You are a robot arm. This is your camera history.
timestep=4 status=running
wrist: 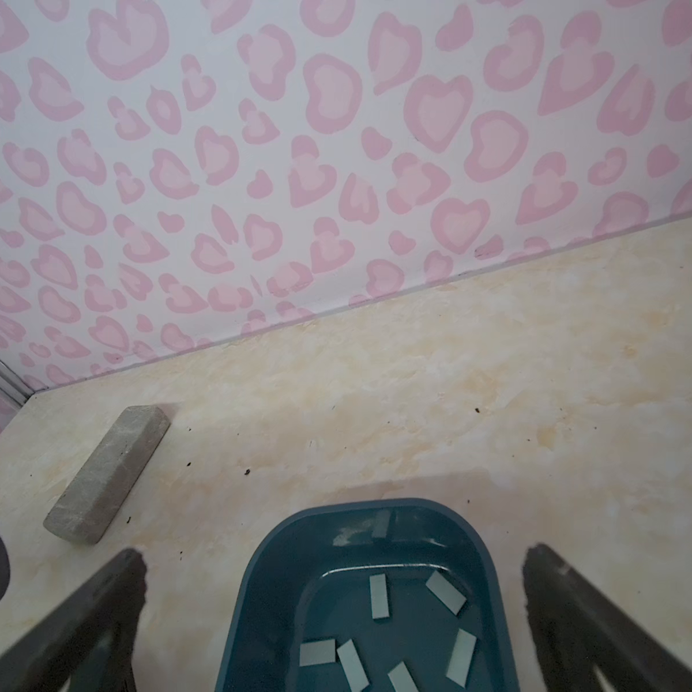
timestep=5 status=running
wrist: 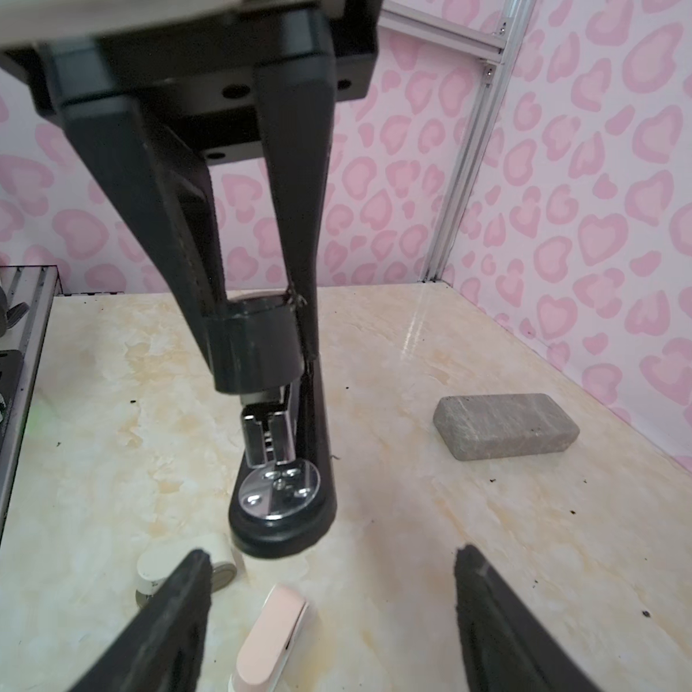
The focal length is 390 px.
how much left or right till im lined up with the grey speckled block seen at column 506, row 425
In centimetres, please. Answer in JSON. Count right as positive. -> {"right_cm": 20.0}
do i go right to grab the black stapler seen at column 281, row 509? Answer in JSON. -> {"result": false}
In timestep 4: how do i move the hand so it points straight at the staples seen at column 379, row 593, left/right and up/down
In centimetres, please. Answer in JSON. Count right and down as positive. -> {"right_cm": 3.7, "down_cm": 18.7}
